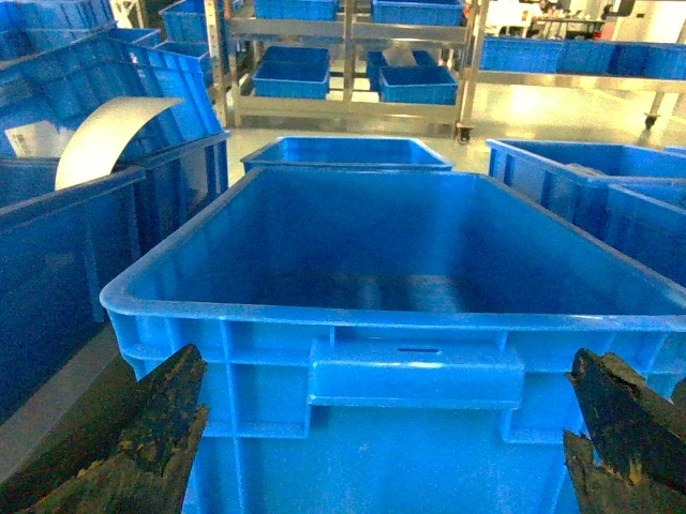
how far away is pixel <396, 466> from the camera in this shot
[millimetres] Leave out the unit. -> 242
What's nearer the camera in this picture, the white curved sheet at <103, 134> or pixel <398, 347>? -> pixel <398, 347>
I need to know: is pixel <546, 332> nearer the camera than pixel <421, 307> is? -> yes
